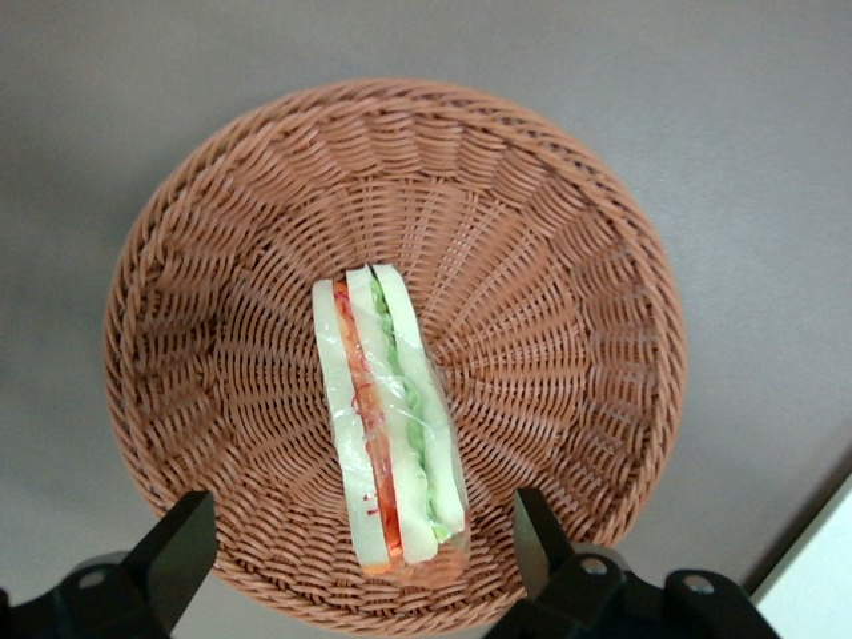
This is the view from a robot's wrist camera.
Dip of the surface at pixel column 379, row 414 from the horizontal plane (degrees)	53°
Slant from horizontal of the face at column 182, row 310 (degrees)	65°
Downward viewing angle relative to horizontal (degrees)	77°
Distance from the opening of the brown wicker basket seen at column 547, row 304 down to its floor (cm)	4 centimeters
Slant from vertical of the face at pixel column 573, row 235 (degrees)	29°
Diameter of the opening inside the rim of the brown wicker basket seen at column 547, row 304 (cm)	27 centimeters
